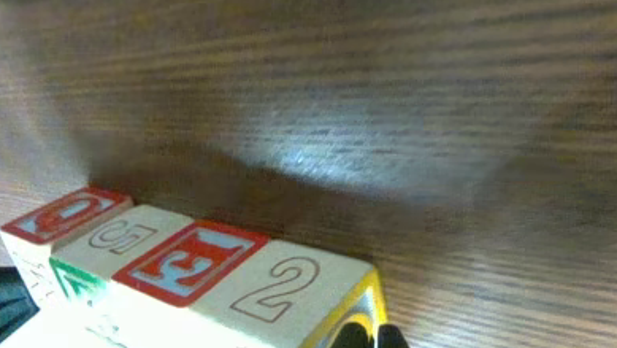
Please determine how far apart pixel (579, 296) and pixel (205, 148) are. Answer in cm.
~9.3 cm
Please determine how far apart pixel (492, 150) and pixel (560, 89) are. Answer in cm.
~1.6 cm
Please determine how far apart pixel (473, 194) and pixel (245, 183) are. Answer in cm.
~6.1 cm
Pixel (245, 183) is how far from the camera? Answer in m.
~0.132 m
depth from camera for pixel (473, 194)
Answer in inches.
~3.6 in
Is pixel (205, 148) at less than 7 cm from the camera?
no
